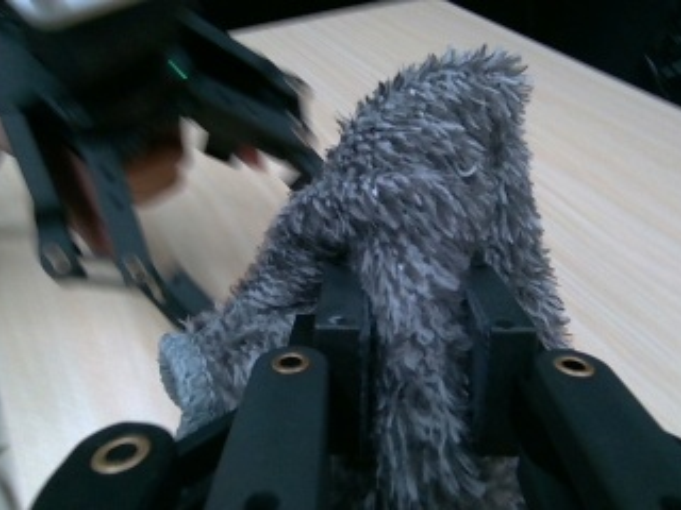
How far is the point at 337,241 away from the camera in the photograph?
0.089 metres

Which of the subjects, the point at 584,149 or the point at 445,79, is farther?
the point at 584,149

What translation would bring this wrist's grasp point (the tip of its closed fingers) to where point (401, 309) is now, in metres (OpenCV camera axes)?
(-0.003, 0.003, -0.032)

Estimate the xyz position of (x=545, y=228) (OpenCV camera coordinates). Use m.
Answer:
(0.147, -0.019, 0.324)

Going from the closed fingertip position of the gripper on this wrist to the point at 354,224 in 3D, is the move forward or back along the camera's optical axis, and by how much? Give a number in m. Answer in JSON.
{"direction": "back", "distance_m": 0.026}

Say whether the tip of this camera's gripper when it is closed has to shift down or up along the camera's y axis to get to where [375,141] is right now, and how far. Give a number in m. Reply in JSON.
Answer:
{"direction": "up", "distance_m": 0.028}

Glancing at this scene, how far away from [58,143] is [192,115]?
4.7cm

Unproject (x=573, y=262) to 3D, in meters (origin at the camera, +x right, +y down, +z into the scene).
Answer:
(0.156, 0.005, 0.302)

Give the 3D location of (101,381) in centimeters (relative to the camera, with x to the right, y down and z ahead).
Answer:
(-11.9, 6.3, 23.5)

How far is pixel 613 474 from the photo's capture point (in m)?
0.047

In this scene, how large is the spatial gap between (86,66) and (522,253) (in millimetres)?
145

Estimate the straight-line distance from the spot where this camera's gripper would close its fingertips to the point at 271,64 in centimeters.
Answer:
12.0

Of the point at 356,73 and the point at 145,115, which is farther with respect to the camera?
the point at 356,73

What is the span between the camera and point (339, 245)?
90 mm

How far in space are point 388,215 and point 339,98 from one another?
0.389m

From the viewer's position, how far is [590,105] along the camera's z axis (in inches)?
17.87

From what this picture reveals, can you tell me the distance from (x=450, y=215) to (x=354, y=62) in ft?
1.517

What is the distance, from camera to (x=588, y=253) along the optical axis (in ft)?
1.009

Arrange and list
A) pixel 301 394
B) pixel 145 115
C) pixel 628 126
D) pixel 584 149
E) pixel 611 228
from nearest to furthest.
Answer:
1. pixel 301 394
2. pixel 145 115
3. pixel 611 228
4. pixel 584 149
5. pixel 628 126

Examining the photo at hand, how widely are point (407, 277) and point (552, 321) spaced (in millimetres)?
38

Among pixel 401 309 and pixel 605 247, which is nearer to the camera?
pixel 401 309

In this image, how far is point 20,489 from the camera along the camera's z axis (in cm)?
20.0

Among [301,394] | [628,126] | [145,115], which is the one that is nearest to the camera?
[301,394]

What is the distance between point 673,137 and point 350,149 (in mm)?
461

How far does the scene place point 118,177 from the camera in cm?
16.0

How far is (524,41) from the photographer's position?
0.564 meters

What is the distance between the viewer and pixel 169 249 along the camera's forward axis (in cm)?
29.9
